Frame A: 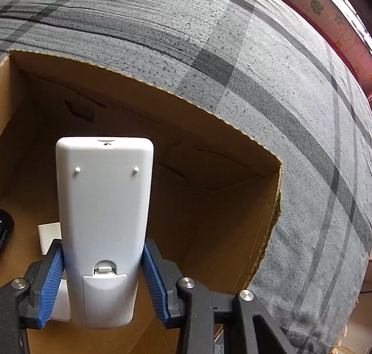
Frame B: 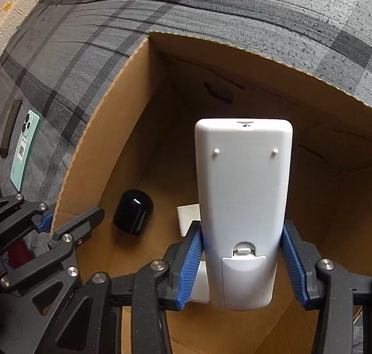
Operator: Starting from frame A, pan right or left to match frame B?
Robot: left
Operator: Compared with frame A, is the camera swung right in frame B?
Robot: no
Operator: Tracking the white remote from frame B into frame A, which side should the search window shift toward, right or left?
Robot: left
